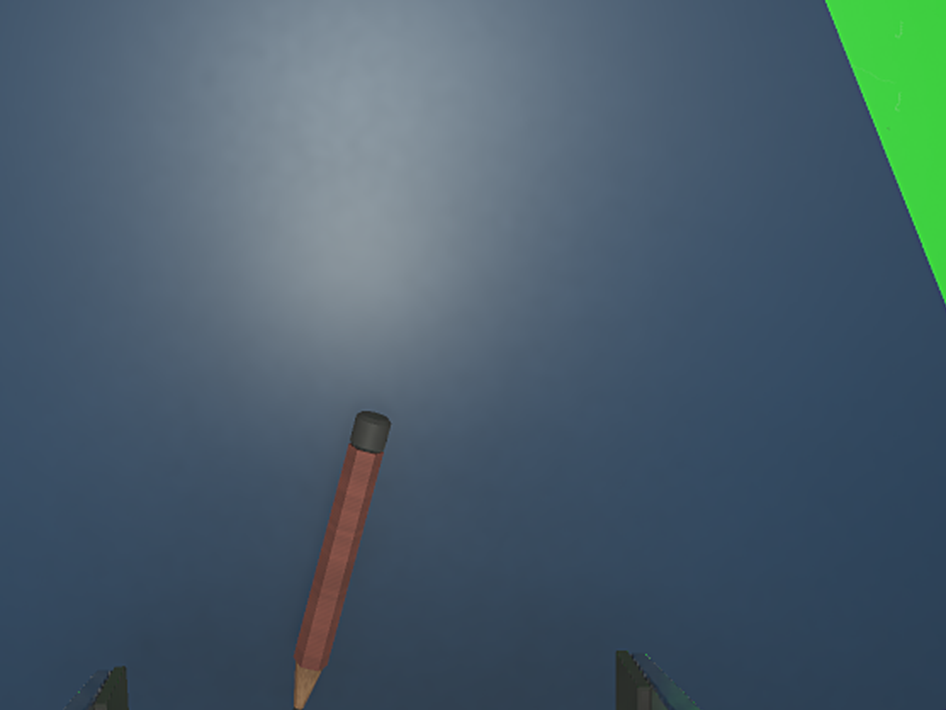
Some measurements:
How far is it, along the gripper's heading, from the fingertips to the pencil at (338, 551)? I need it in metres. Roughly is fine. 0.05 m
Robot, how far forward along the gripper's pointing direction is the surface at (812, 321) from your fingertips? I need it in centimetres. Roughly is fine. 6 cm
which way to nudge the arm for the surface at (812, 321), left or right Right
